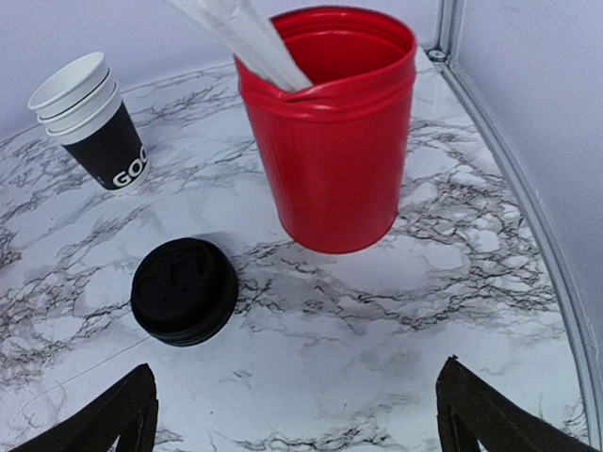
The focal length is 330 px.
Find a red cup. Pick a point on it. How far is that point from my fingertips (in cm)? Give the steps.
Where the fingertips would meet: pixel (297, 388), depth: about 9.4 cm
Red cup: pixel (332, 138), depth: about 15.5 cm
Forward = object depth - fingertip depth = 15.5 - 9.4 = 6.1 cm
Right of the fingertips: about 1.7 cm
Down from the fingertips: about -9.3 cm
Total distance = sqrt(forward^2 + right^2 + down^2) = sqrt(6.1^2 + 1.7^2 + (-9.3)^2) = 11.3 cm
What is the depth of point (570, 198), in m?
0.249
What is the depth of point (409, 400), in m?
0.184
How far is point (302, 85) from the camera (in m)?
0.135
